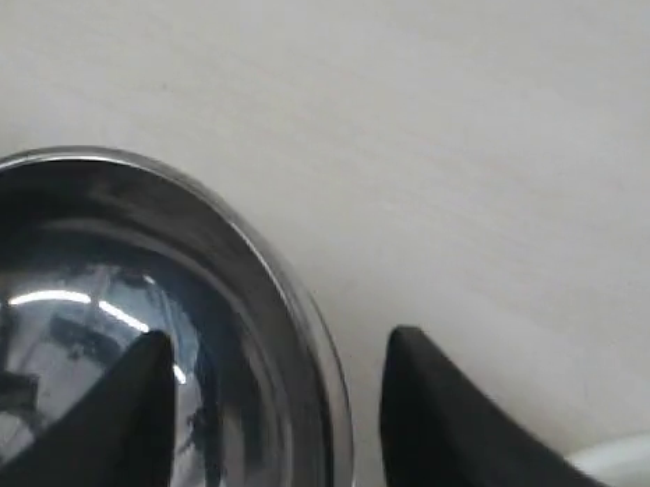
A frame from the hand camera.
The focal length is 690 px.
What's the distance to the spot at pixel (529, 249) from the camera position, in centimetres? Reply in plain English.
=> Relative to the camera, the spot at pixel (529, 249) sits at a depth of 24.2 centimetres.
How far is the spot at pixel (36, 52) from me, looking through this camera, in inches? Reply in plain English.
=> The spot at pixel (36, 52) is at a depth of 10.2 inches.
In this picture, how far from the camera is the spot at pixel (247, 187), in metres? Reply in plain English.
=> The spot at pixel (247, 187) lies at roughly 0.248 metres from the camera.
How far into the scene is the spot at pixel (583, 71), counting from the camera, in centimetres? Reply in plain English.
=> From the viewpoint of this photo, the spot at pixel (583, 71) is 25.5 centimetres away.
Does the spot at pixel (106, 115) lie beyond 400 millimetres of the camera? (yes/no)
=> no
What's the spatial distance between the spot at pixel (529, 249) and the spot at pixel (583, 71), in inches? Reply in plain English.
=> The 3D distance between the spot at pixel (529, 249) and the spot at pixel (583, 71) comes to 2.8 inches.
